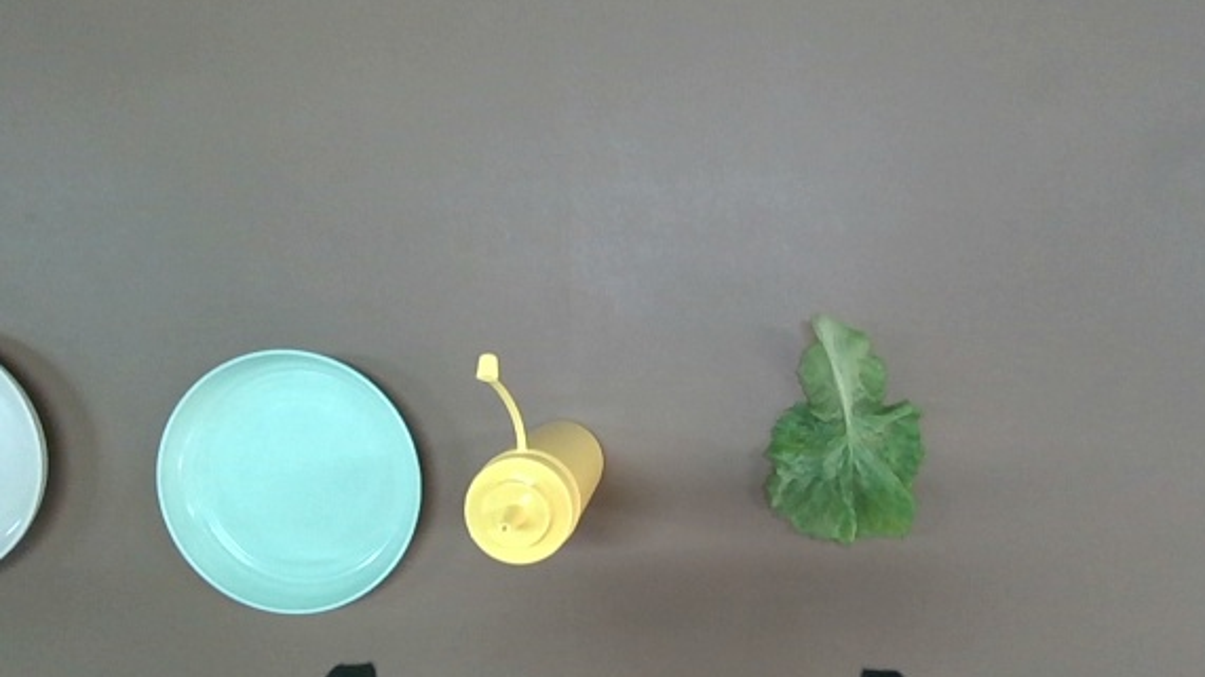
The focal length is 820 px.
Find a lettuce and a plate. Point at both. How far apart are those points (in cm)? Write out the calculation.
Lettuce: pixel (847, 452), depth ~ 59.8 cm
Plate: pixel (288, 475), depth ~ 61.8 cm
Gap in the image plane ~ 42.1 cm
Depth gap = 61.8 - 59.8 = 2.0 cm
Distance = sqrt(gap in the image plane**2 + depth gap**2) = sqrt(42.1**2 + 2.0**2) = 42.1 cm
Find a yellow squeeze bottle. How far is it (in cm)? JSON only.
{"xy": [528, 500], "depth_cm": 44.4}
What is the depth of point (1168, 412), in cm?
60.4
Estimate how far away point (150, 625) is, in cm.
63.9
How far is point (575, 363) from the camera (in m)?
0.613
